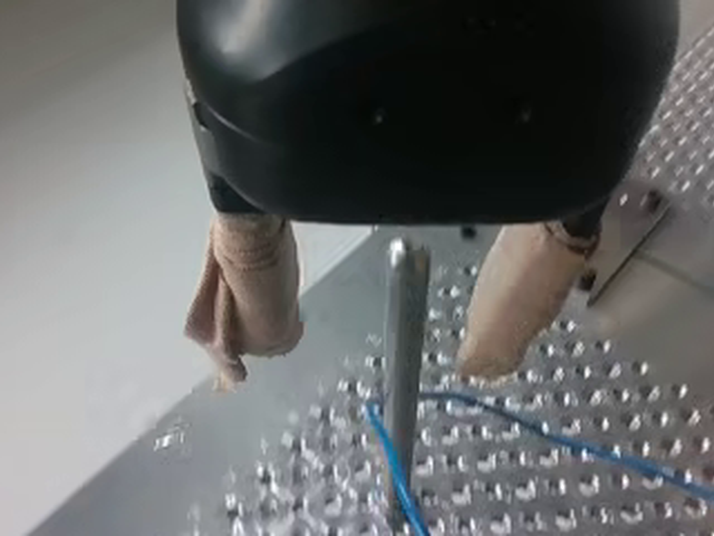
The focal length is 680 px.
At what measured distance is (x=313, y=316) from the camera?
36.6 centimetres

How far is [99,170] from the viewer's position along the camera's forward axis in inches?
59.70

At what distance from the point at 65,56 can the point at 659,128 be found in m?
1.763

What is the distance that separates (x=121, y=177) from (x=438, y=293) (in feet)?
4.203

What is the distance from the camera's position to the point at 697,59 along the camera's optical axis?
516 millimetres

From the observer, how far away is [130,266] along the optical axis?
4.348 ft

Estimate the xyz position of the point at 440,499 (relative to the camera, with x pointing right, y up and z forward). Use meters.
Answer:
(0.037, -0.102, 0.296)

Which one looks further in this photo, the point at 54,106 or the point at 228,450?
the point at 54,106

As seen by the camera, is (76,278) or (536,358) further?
(76,278)

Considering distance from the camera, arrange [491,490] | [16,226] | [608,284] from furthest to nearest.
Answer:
[16,226], [608,284], [491,490]

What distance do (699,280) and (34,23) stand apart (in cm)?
206.5

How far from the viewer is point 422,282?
0.184 metres

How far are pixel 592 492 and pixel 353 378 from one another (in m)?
0.121

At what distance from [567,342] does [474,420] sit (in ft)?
0.226

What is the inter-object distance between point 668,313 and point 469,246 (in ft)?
0.365

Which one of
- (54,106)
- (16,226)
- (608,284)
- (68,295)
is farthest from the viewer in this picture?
(54,106)

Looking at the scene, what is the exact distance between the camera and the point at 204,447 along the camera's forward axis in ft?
1.034

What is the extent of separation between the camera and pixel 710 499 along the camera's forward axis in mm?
294

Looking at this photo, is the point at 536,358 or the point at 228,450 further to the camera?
the point at 536,358

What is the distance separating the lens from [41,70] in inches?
71.05

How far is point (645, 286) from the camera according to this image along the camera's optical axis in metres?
0.373

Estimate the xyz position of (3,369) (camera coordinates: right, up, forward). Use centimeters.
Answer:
(-58.9, -16.9, 112.4)

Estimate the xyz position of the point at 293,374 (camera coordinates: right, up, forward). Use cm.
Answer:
(-3.2, -5.4, 34.1)
